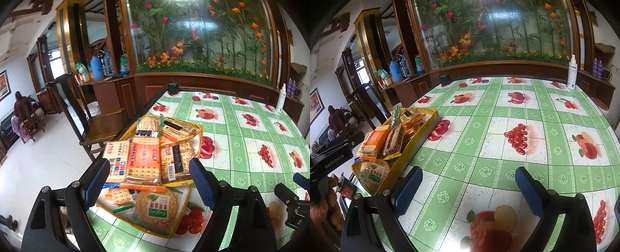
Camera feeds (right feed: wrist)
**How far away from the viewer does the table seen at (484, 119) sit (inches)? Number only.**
12.4

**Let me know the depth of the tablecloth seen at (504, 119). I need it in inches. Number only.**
11.8

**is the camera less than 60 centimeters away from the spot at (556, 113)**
yes

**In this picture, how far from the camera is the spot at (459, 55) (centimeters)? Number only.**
112.0

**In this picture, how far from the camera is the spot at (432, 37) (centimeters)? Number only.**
103.2

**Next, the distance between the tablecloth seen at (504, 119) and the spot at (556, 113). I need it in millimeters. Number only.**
171

